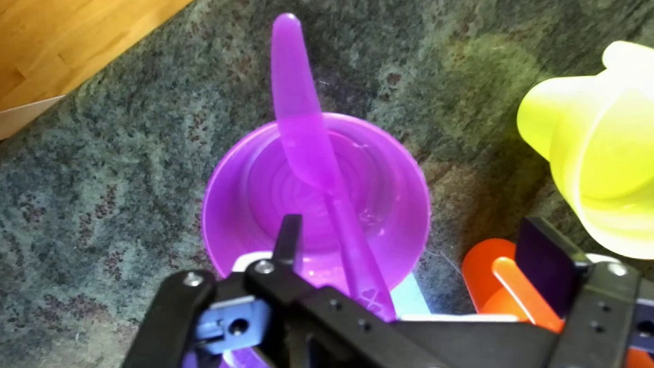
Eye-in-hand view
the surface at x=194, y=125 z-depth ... 31.7 cm.
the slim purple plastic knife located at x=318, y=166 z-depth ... 19.0 cm.
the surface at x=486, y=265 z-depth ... 32.8 cm.
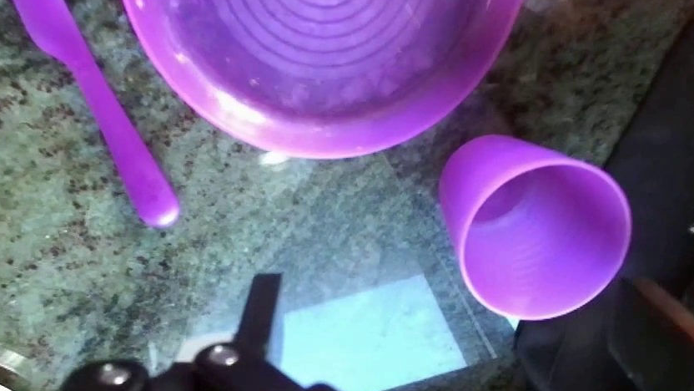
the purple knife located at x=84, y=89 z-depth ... 30.2 cm.
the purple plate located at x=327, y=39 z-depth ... 30.8 cm.
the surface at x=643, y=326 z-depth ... 14.4 cm.
